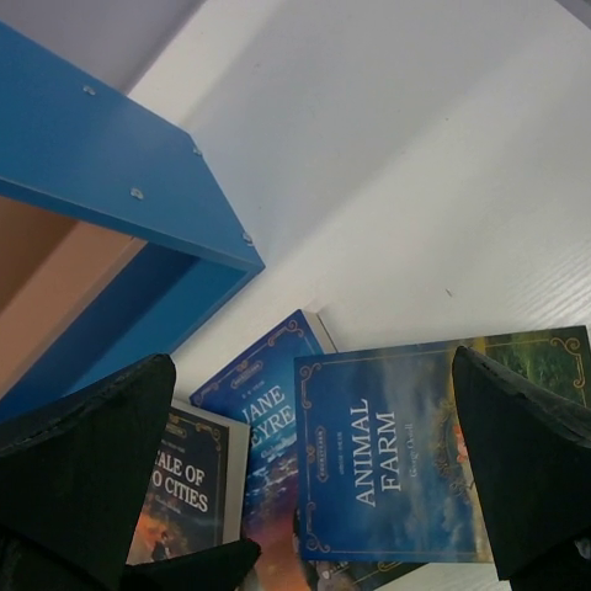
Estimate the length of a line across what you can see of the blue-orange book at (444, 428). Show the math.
Physical size ≈ 13.5 cm
Endpoints: (435, 343), (459, 561)
Apparent size = √((459 − 435)² + (561 − 343)²) = 219 px
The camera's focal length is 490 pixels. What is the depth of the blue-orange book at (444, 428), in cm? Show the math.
Depth = focal length × physical size / apparent size = 490 × 13.5 / 219 = 30.2 cm
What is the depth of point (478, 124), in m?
0.372
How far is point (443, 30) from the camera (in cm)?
40.3
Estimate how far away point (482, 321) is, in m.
0.344
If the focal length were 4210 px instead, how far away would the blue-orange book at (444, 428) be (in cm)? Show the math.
Depth = focal length × physical size / apparent size = 4210 × 13.5 / 219 = 259.5 cm
